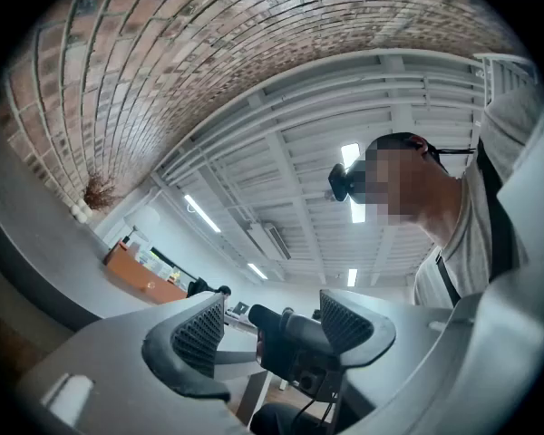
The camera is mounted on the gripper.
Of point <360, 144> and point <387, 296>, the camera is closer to point <360, 144>.
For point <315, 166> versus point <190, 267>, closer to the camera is point <315, 166>.
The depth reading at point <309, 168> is 2.10 meters.
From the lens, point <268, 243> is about 3.46 meters away.
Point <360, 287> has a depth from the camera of 3.66 meters.
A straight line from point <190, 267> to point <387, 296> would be 6.21 meters long.
